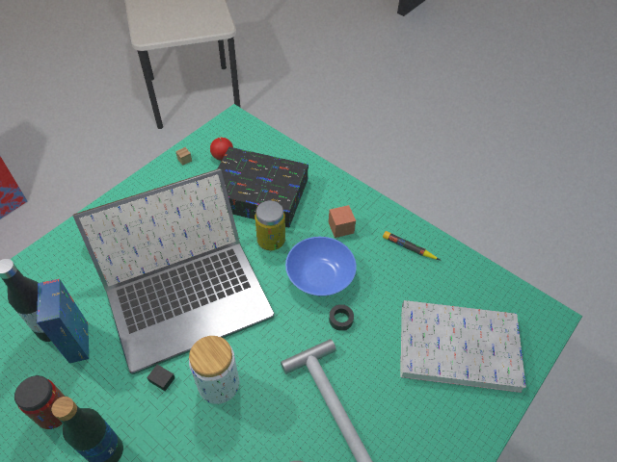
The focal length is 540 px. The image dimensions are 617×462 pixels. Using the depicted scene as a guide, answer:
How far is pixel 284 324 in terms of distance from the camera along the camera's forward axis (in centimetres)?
112.7

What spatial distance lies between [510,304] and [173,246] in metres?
0.74

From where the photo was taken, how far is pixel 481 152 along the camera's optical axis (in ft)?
8.38

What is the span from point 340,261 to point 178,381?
0.42 m

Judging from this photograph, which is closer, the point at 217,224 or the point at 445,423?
the point at 445,423

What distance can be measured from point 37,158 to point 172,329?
5.725 feet

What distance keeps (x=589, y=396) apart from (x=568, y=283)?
1.491 ft

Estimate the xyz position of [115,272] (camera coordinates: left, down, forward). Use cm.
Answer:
(40.6, 8.8, 114.2)

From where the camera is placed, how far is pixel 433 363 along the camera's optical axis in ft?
3.47

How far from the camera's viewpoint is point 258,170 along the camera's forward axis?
1309 mm

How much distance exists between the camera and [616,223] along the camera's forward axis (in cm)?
231.5

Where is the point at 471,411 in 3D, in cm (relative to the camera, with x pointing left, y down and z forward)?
(-30.9, 34.2, 102.7)

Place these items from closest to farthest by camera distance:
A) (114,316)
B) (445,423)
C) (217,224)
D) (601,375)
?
(445,423)
(114,316)
(217,224)
(601,375)

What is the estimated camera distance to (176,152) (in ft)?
4.54

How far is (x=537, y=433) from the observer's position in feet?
5.82

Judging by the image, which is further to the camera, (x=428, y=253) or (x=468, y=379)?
(x=428, y=253)

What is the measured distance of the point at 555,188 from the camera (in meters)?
2.43
